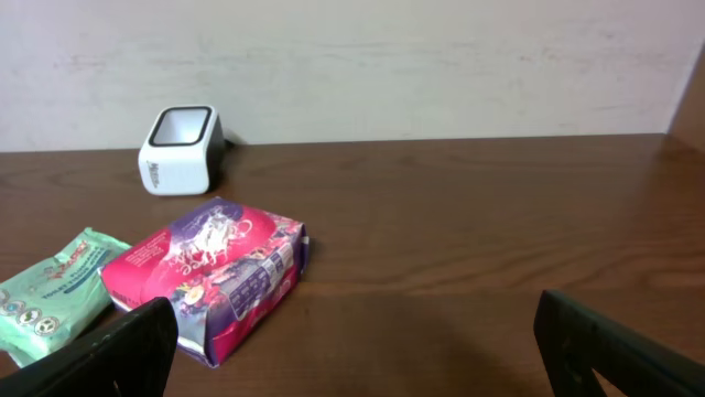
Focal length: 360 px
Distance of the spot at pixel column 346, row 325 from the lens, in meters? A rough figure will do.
It's about 0.29 m away.

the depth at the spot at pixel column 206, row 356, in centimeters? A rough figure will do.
The spot at pixel column 206, row 356 sits about 25 cm away.

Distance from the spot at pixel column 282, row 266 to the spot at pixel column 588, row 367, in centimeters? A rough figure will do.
About 24 cm apart.

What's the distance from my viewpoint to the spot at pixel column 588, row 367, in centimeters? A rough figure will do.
About 8 cm from the camera.

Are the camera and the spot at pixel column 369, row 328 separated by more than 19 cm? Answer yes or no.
Yes

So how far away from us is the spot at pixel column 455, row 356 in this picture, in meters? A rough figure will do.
I'd estimate 0.26 m.

